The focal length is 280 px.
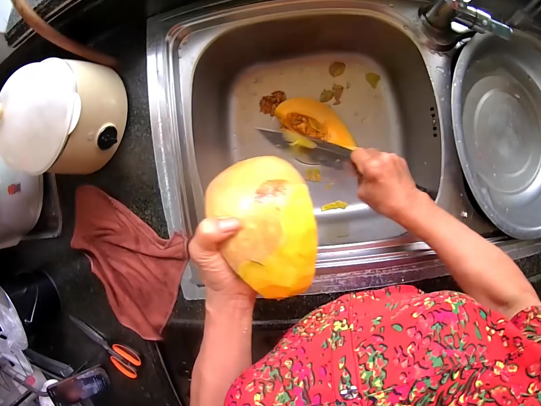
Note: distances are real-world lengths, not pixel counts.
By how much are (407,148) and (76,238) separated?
0.621 metres

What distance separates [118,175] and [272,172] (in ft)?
0.936

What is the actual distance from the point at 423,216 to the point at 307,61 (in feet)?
1.198

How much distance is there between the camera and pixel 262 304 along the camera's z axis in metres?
0.384

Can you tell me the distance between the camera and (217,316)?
0.871 ft

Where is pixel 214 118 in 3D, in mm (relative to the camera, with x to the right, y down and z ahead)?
(-100, -153, 484)

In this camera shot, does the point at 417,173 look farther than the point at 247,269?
Yes

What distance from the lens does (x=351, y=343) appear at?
0.655ft

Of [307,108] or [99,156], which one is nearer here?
[99,156]

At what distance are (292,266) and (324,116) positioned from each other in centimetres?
32.8

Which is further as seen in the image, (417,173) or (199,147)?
(417,173)

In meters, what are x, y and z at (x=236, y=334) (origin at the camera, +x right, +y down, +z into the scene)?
(-0.035, 0.138, 0.274)

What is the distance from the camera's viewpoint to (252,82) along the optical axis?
0.513 meters

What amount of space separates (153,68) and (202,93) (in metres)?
0.090

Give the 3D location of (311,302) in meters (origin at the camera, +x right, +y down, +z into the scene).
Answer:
(0.058, 0.143, 0.385)

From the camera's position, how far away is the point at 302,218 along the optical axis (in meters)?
0.245

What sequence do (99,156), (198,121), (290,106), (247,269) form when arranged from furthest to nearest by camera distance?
(290,106) → (198,121) → (99,156) → (247,269)

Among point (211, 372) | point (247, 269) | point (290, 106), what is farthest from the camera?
point (290, 106)

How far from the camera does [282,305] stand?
0.385 metres

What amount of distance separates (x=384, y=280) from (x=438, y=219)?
0.121 m

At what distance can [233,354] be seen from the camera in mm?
274

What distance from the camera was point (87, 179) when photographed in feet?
1.369

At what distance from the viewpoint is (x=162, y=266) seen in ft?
1.320
